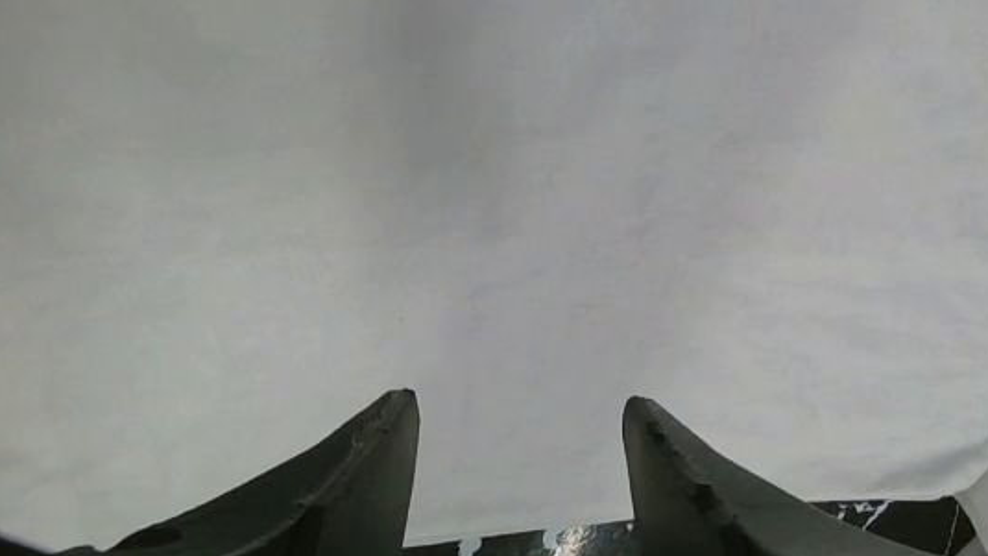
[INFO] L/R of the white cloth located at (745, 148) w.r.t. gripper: right
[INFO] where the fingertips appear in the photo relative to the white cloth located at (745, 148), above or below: below
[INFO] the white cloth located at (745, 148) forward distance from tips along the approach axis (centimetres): 10
